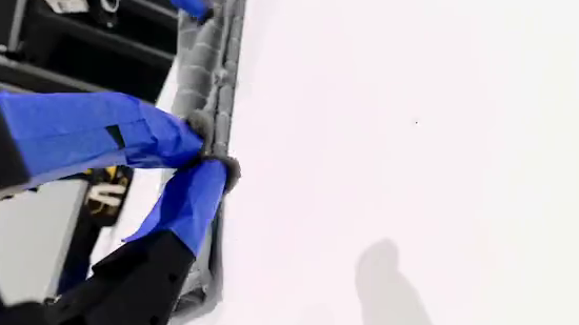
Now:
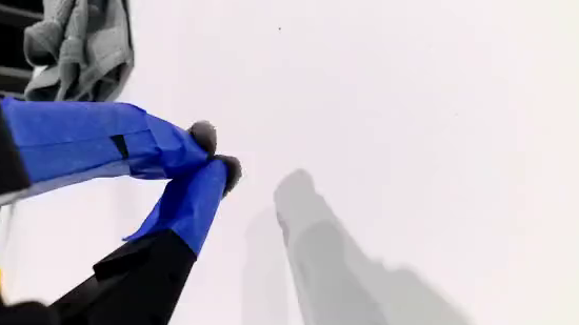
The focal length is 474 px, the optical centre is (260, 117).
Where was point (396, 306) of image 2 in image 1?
out of view
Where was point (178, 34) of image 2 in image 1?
[299, 98]
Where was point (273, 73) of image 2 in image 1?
[405, 161]
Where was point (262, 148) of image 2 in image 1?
[382, 245]
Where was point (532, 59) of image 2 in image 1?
out of view
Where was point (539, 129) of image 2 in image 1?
out of view
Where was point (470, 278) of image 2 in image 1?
out of view
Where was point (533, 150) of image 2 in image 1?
out of view
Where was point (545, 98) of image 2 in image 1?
out of view
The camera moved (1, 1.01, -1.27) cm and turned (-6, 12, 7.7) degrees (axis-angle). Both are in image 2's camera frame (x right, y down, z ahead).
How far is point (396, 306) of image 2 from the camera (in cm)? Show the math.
In image 1: out of view, so can't triangulate
Depth by eye ≈ 12.2 cm
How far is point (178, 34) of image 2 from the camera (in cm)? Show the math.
In image 1: (299, 98)
Lens distortion: small
Without the rotation = (299, 98) rotated by (6, -12, -7.7) degrees = (193, 49)
Parallax in x = 193 − 178 = 15 px
Pixels from centre = 193 − 260 = -67 px
Depth = (focal length × move right − pixels from centre × move ahead) / parallax = (474 × 1 − (-67) × (-1.27)) / 15 = (474 − 85.09) / 15 = 388.91 / 15 = 25.9 cm
